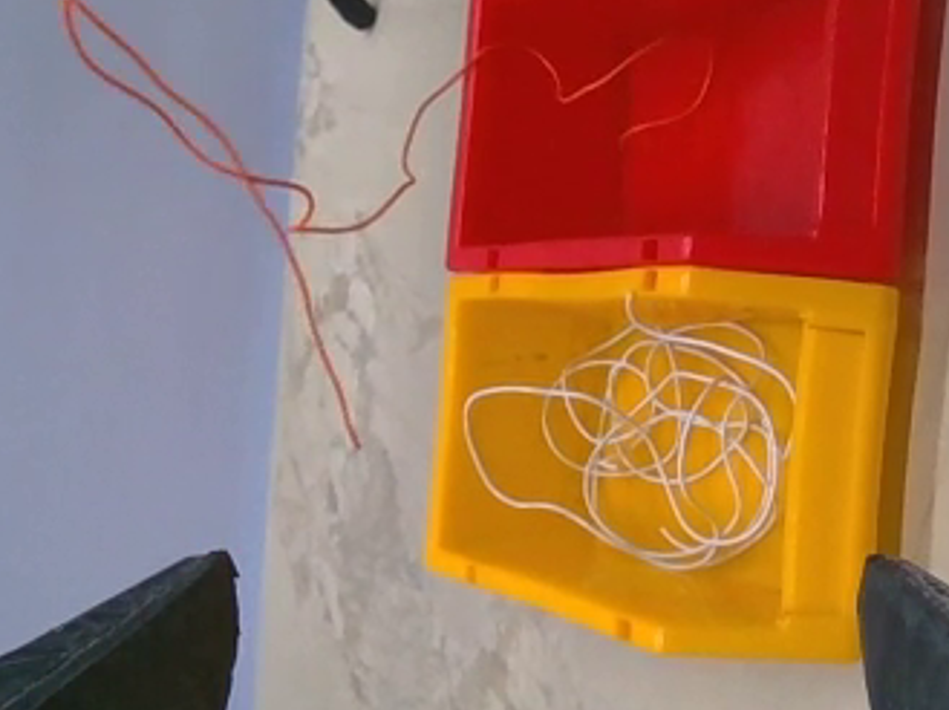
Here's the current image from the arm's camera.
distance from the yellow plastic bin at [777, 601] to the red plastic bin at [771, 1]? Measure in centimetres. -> About 22.2 cm.
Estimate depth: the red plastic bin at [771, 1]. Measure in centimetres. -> It's 42.2 cm away.
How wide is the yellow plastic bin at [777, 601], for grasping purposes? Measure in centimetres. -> About 11.8 cm across.
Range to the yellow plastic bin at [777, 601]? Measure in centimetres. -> I'd say 38.2 cm.
